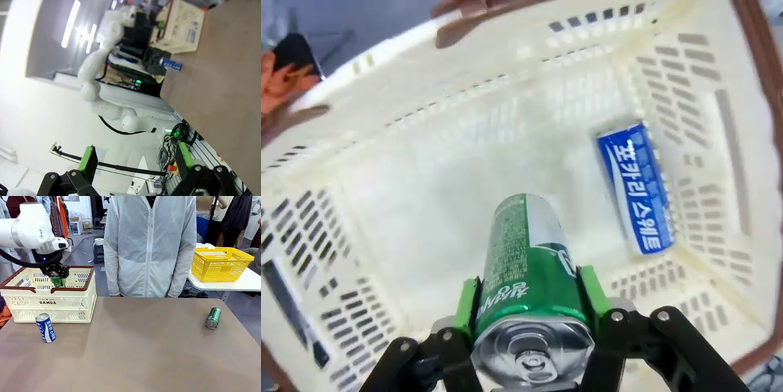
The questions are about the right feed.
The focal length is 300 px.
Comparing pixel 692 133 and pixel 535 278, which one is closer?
pixel 535 278

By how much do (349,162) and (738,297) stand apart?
16.57 inches

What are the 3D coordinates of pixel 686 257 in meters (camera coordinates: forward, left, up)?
(0.281, -0.176, -0.060)

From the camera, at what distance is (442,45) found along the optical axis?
11.8 centimetres

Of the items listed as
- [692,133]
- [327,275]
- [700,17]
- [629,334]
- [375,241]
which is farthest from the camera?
[375,241]

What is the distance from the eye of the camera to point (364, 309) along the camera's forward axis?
0.289m

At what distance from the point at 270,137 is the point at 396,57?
87mm

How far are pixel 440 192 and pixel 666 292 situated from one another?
25.7cm

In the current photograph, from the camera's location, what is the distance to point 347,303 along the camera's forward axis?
0.871 feet

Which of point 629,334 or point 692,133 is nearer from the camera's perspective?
point 629,334

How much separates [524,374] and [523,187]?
226 mm

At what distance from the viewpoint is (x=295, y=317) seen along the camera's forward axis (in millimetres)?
191

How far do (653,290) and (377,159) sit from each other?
0.331 metres

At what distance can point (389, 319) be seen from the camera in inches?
12.86

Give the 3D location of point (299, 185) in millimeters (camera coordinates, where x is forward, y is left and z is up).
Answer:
(248, 234, 16)

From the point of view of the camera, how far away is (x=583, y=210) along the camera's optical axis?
1.041 ft

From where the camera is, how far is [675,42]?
0.559ft

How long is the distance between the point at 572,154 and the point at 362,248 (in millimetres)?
273

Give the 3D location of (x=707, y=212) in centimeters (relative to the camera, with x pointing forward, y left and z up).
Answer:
(21.8, -15.6, -1.0)

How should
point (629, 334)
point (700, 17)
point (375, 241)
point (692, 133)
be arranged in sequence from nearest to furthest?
point (629, 334) → point (700, 17) → point (692, 133) → point (375, 241)

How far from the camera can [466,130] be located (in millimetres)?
302

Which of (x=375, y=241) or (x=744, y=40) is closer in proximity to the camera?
(x=744, y=40)

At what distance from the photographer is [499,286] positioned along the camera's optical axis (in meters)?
0.118
